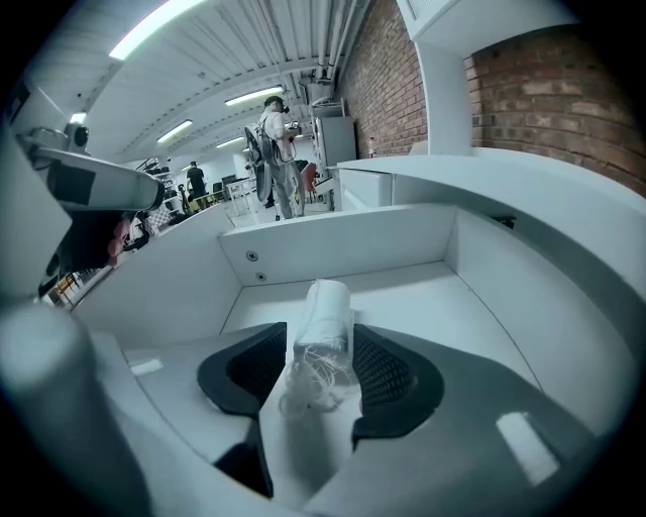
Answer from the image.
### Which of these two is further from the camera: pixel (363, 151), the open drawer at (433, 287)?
I'd go with pixel (363, 151).

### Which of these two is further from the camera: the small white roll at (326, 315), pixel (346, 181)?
I'd go with pixel (346, 181).

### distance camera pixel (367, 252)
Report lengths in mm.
The camera is 171 mm from pixel (367, 252).

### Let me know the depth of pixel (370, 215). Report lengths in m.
Its depth is about 0.148 m.

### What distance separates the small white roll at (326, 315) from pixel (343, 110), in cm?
Somewhere around 351.0 cm.

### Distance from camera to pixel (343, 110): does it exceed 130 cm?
Yes.

